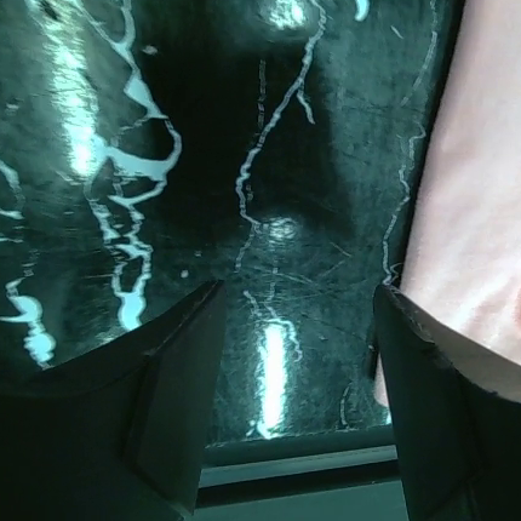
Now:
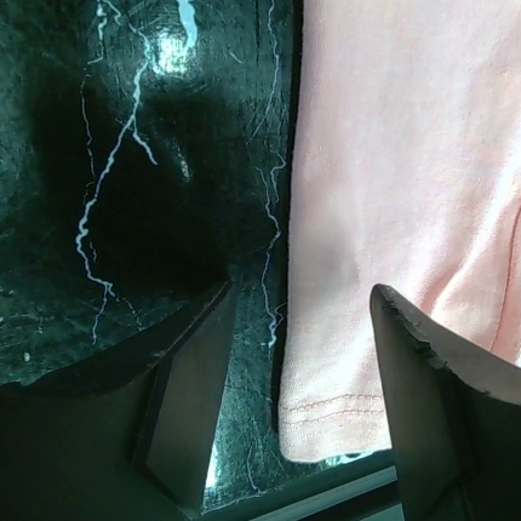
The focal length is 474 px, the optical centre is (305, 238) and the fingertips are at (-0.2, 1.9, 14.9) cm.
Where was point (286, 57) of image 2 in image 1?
[443, 35]
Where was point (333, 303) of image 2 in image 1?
[447, 269]
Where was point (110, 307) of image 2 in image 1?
[254, 242]
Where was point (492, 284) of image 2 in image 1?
out of view
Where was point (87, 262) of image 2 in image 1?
[244, 201]
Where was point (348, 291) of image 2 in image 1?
[462, 260]
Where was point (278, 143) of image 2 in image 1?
[421, 115]
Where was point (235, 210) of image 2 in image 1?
[372, 171]
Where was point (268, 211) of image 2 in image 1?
[401, 176]
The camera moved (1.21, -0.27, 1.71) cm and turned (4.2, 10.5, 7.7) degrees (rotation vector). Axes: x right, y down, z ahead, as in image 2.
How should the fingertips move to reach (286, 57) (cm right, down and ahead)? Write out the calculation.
In image 1: (443, 35)
Lens distortion: small
Without the rotation = (443, 35) rotated by (-4.2, -10.5, -7.7) degrees = (326, 70)
Parallax in x = 326 - 286 = 40 px
Pixels from centre = 326 - 305 = 21 px
Depth = (focal length * move right - pixels from centre * move ahead) / parallax = (474 * 1.21 - 21 * 1.71) / 40 = (573.54 - 35.91) / 40 = 537.63 / 40 = 13.4 cm
Right of the camera = (x - centre x) * depth / focal length = (286 - 305) * 13.4 / 474 = -0.5 cm
Down from the camera = (y - centre y) * depth / focal length = (57 - 238) * 13.4 / 474 = -5.1 cm
Offset = (right, down, depth) - fingertips = (-0.5, -5.1, 13.4) - (-0.2, 1.9, 14.9) = (-0.3, -7.0, -1.5) cm
Between the fingers? no
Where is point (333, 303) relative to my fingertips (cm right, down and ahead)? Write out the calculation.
In image 1: (447, 269)
Lens distortion: small
Without the rotation = (447, 269) rotated by (-4.2, -10.5, -7.7) degrees = (362, 289)
Parallax in x = 362 - 333 = 29 px
Pixels from centre = 362 - 305 = 57 px
Depth = (focal length * move right - pixels from centre * move ahead) / parallax = (474 * 1.21 - 57 * 1.71) / 29 = (573.54 - 97.47) / 29 = 476.07 / 29 = 16.4 cm
Right of the camera = (x - centre x) * depth / focal length = (333 - 305) * 16.4 / 474 = 1.0 cm
Down from the camera = (y - centre y) * depth / focal length = (303 - 238) * 16.4 / 474 = 2.2 cm
Offset = (right, down, depth) - fingertips = (1.0, 2.2, 16.4) - (-0.2, 1.9, 14.9) = (1.2, 0.3, 1.5) cm
Between the fingers? maybe
